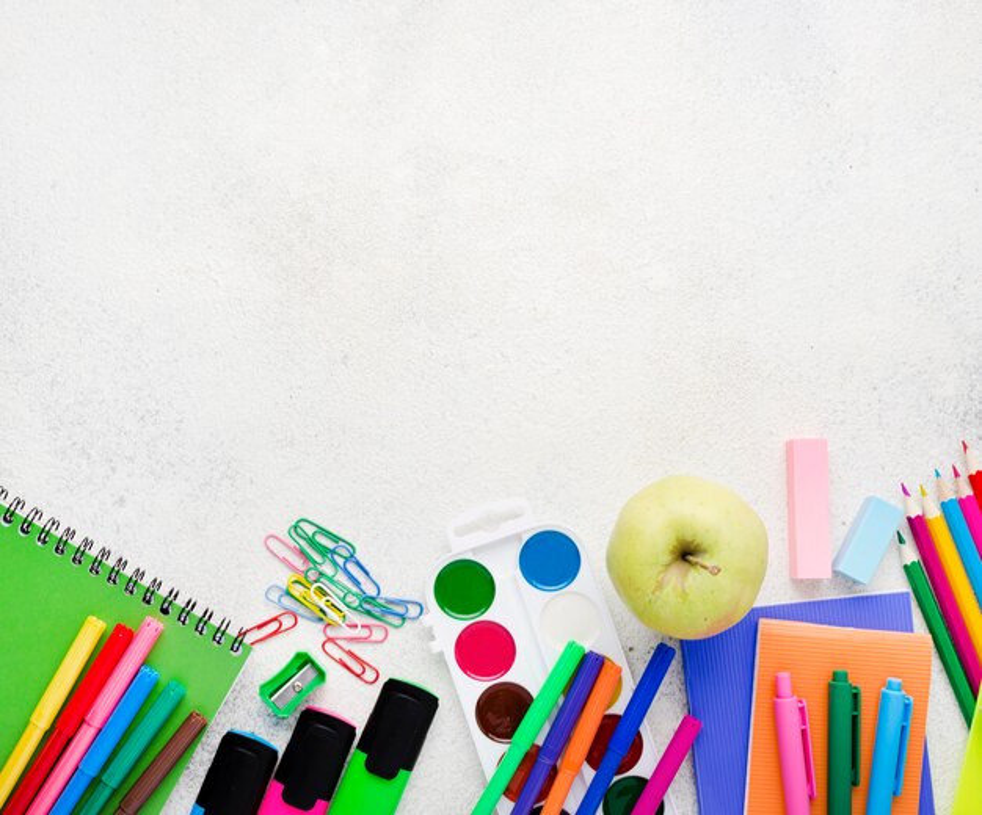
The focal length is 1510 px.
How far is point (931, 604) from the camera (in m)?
0.72
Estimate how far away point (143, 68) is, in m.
0.74
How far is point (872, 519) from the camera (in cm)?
71.7
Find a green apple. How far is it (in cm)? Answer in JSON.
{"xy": [687, 557], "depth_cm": 65.7}
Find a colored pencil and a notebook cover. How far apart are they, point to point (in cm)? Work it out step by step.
Colored pencil: pixel (937, 630), depth ≈ 71.8 cm
Notebook cover: pixel (813, 688), depth ≈ 71.2 cm
Offset across the image ≈ 6.6 cm
Depth offset = 71.8 - 71.2 = 0.6 cm
Total distance = √(offset across the image² + depth offset²) = √(6.6² + 0.6²) = 6.6 cm
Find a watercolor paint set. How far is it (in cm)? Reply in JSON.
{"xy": [524, 638], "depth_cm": 71.2}
